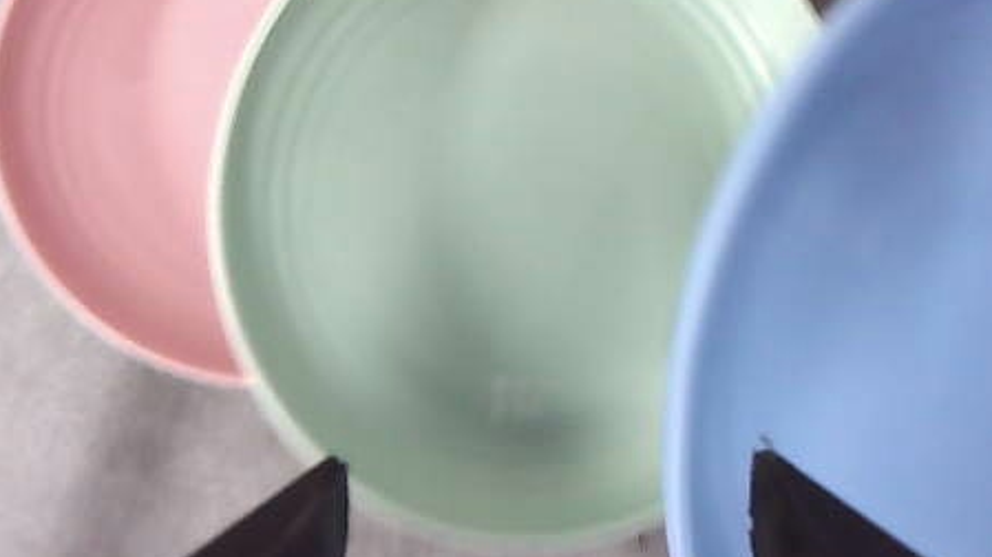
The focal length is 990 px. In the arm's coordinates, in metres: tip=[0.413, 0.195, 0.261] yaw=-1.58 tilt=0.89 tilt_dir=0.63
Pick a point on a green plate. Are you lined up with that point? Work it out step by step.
Green plate: at (493, 98)
Where the gripper would land if lowered vertically: (988, 533)
Error right in the image: about -0.110 m
Error up in the image: about 0.132 m
Image right, in the arm's axes = (cos(yaw), sin(yaw)) = (cos(-1.58), sin(-1.58)) = (-0.009, -1.000)
Image up, in the arm's axes = (-sin(yaw), cos(yaw)) = (1.000, -0.009)
Move = error right * image right + error up * image up = -0.110 * (-0.009, -1.000) + 0.132 * (1.000, -0.009) = (0.133, 0.109) m
Goal = tip + move = (0.413, 0.195) + (0.133, 0.109) = (0.546, 0.304) m
Length of the move = sqrt(0.133^2 + 0.109^2) = 0.172 m
Lined up (within 0.02 m)? 0.172 >= 0.02, so no
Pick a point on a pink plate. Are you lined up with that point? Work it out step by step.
Pink plate: at (124, 20)
Where the gripper would land if lowered vertically: (988, 533)
Error right in the image: about -0.254 m
Error up in the image: about 0.186 m
Image right, in the arm's axes = (cos(yaw), sin(yaw)) = (cos(-1.58), sin(-1.58)) = (-0.009, -1.000)
Image up, in the arm's axes = (-sin(yaw), cos(yaw)) = (1.000, -0.009)
Move = error right * image right + error up * image up = -0.254 * (-0.009, -1.000) + 0.186 * (1.000, -0.009) = (0.188, 0.252) m
Goal = tip + move = (0.413, 0.195) + (0.188, 0.252) = (0.601, 0.447) m
Length of the move = sqrt(0.188^2 + 0.252^2) = 0.314 m
Lined up (within 0.02 m)? 0.314 >= 0.02, so no
